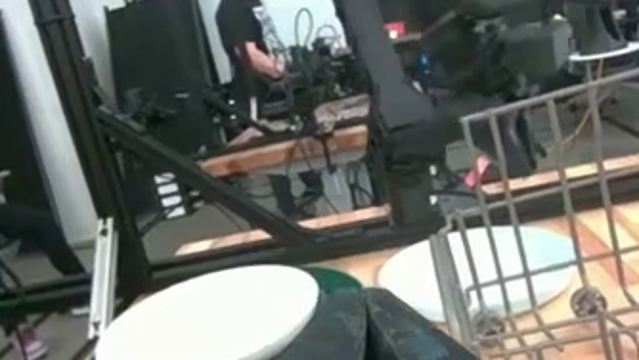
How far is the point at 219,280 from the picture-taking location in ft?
2.017

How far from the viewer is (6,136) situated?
362.4 cm

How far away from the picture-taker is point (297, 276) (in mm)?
569

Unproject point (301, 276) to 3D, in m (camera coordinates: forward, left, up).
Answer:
(0.566, 0.016, -0.088)

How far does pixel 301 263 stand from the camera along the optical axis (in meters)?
0.768

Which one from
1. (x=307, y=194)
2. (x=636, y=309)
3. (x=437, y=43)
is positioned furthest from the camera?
(x=307, y=194)

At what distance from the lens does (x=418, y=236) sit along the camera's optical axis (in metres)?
0.744

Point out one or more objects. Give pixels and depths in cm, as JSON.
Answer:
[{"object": "white plate", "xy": [205, 326], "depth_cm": 51.6}]

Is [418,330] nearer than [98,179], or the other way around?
[418,330]

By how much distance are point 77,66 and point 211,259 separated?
28.5 centimetres

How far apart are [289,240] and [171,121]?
1.844 m

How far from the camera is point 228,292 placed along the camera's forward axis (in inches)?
22.83

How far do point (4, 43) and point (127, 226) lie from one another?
3.317 metres

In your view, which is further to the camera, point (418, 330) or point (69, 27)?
point (69, 27)

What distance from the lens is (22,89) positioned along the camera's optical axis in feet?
11.781

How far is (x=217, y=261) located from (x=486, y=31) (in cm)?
44.8

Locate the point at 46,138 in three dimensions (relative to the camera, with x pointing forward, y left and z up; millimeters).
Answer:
(3609, 1568, 234)

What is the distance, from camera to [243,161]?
2054mm
